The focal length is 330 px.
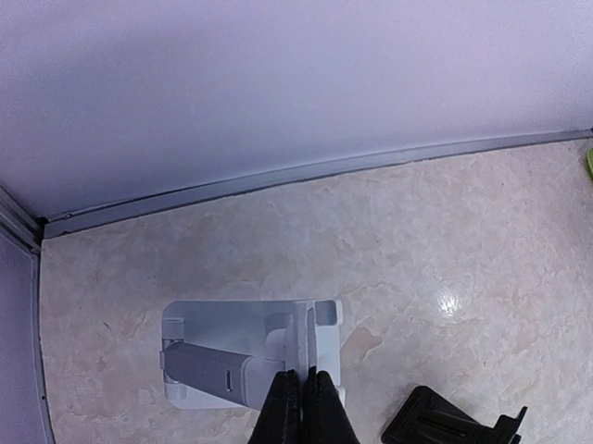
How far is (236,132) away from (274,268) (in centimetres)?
14.7

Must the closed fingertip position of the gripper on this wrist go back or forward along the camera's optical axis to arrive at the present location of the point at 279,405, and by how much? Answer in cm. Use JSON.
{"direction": "back", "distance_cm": 2.2}

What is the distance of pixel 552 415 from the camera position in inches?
10.29

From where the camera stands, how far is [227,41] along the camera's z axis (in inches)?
9.23

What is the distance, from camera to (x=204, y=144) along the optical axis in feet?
1.094

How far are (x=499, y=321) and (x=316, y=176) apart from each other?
11.18 inches

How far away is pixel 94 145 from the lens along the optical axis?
0.920 feet

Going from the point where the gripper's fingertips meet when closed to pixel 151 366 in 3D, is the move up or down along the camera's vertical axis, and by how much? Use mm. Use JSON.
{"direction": "down", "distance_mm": 86}

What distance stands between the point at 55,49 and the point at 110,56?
0.049 meters

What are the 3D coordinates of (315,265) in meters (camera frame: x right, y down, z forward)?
(0.018, 0.044, 0.335)

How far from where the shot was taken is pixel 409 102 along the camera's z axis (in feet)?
1.189

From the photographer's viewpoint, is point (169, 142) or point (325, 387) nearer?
point (325, 387)

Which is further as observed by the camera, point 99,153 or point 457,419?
point 99,153

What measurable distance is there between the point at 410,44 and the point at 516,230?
28.6 centimetres

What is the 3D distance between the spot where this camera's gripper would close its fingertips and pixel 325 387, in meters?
0.017

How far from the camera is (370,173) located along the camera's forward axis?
399 mm

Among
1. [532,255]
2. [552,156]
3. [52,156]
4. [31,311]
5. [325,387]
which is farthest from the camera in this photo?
[552,156]

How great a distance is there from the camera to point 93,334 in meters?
0.273

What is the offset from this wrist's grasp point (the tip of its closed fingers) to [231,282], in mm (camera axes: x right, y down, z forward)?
(-67, 9, 222)

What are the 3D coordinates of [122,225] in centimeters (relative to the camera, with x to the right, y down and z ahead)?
(-19.6, 0.3, 33.3)

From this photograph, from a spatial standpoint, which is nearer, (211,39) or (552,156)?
(211,39)

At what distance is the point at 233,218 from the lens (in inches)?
13.81

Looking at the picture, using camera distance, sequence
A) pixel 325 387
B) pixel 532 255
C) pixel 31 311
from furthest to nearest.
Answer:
pixel 532 255
pixel 31 311
pixel 325 387

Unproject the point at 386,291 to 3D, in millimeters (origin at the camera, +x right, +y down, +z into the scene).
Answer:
(93, 72, 327)

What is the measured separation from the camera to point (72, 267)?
302mm

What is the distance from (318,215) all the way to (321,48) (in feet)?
0.583

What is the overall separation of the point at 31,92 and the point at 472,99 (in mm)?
507
